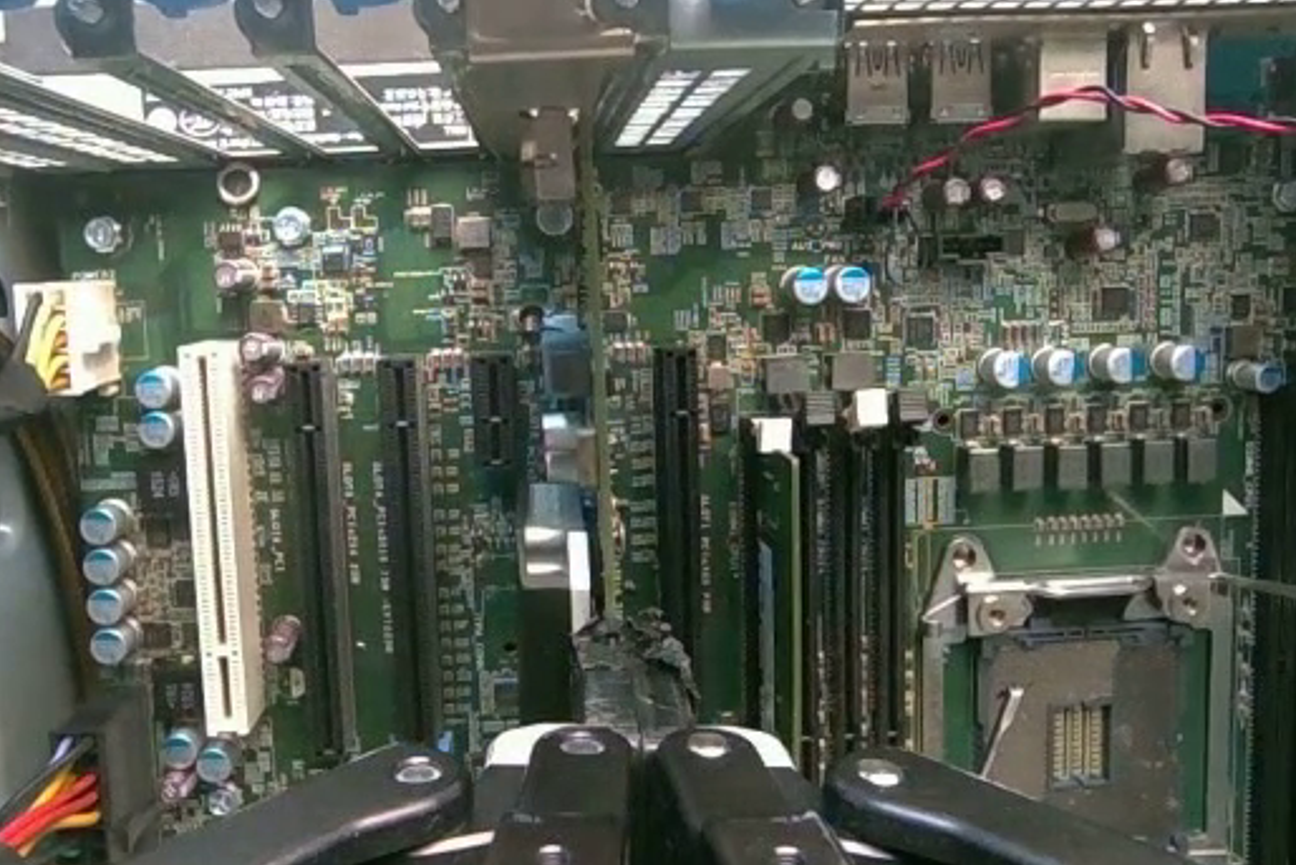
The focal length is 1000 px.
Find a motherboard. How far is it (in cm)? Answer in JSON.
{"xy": [908, 462], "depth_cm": 23.0}
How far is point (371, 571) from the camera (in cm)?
22.7
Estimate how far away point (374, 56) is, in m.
0.12
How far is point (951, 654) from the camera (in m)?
0.23
